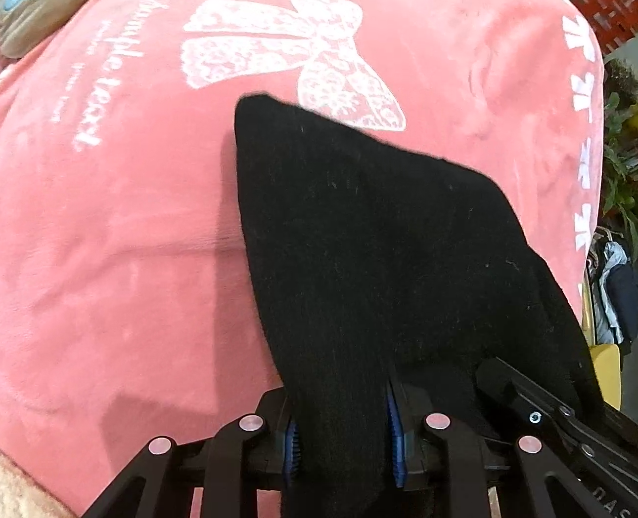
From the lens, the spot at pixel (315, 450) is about 7.6cm away.
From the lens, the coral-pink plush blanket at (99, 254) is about 17.7cm away.
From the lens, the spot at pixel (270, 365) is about 19.2cm away.
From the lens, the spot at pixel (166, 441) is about 6.4cm away.
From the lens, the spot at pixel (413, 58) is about 32.0cm away.
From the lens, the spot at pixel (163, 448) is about 6.1cm away.
